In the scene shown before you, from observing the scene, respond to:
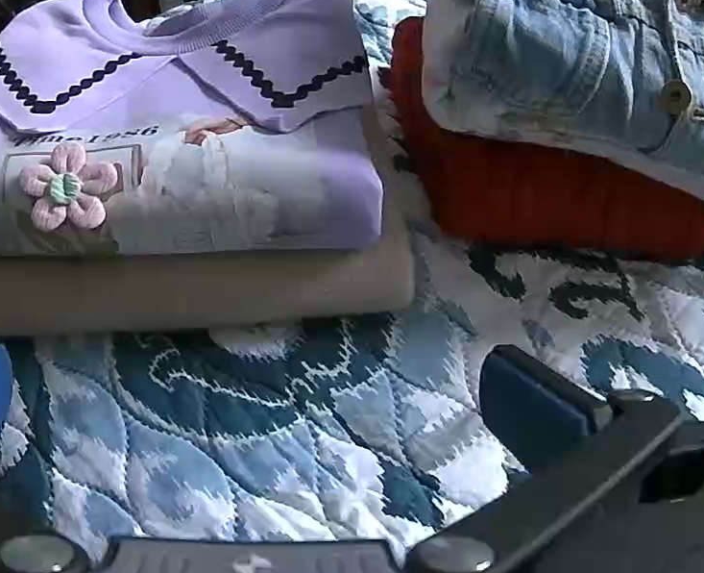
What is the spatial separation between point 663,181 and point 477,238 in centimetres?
10.7

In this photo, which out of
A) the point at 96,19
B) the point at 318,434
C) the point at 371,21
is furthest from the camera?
the point at 371,21

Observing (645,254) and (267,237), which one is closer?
(267,237)

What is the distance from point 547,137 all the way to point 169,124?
18.3cm

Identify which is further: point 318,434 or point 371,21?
point 371,21

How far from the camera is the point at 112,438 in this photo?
1.012 ft

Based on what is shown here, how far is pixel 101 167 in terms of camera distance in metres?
0.28

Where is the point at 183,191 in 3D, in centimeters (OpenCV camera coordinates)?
(-6.7, -3.8, 28.2)

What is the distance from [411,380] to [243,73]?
0.17 m

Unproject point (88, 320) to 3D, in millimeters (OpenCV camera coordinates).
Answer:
(-119, 18, 314)

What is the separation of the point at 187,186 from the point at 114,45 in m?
0.15

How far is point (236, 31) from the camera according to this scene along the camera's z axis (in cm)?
37.1

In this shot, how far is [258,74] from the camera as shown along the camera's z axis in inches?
13.54

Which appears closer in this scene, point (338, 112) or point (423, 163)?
point (338, 112)

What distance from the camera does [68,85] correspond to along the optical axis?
0.34 metres

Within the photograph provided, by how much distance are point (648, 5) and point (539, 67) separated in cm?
8.4

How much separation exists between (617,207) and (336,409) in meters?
0.18

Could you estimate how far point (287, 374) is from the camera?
1.113 ft

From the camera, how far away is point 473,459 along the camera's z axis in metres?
0.32

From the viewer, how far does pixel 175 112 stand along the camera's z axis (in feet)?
1.06

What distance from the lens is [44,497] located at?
29.2 cm

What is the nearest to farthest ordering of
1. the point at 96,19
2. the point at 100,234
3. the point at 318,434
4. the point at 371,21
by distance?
the point at 100,234, the point at 318,434, the point at 96,19, the point at 371,21

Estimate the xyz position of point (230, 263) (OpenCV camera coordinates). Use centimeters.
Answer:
(-5.3, -1.0, 31.0)
